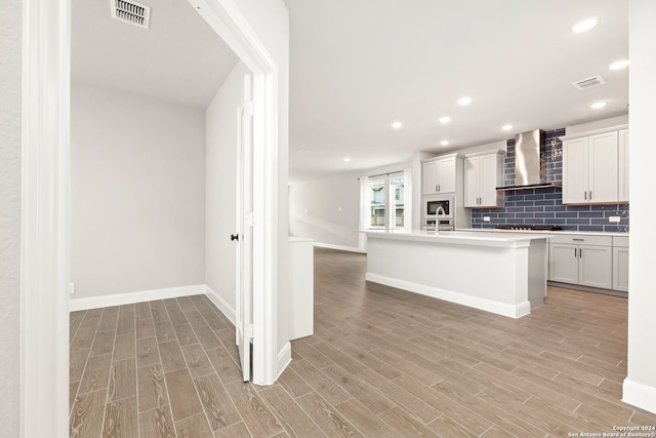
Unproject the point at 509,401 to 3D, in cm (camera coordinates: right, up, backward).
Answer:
(106, -107, -177)

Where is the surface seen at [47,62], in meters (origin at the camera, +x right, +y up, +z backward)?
(-0.56, 0.31, -0.60)

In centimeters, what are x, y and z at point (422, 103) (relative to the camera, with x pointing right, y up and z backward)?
(129, 158, -414)

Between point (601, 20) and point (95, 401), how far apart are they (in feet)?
14.5

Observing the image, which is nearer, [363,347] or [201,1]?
[201,1]

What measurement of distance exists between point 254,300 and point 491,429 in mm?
1479

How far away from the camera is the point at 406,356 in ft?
7.67

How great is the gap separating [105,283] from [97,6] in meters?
2.83

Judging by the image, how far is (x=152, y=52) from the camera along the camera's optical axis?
2.81 meters

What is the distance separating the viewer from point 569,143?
486 centimetres

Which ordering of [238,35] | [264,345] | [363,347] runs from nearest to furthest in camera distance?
[238,35]
[264,345]
[363,347]

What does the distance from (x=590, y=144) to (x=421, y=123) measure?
2522 mm

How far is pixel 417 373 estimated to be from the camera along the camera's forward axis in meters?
2.08

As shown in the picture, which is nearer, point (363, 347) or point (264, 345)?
point (264, 345)

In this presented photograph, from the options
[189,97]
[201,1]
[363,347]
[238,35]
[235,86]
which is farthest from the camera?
[189,97]

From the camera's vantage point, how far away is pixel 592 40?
2648 millimetres

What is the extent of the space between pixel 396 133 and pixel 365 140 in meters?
0.70

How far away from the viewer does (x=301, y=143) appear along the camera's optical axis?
20.8 ft

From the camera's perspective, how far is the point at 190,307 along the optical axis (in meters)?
3.55

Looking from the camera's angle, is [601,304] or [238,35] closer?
[238,35]

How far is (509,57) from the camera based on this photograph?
295cm

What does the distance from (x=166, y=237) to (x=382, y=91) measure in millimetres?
3319

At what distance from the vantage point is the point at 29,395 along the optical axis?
58cm
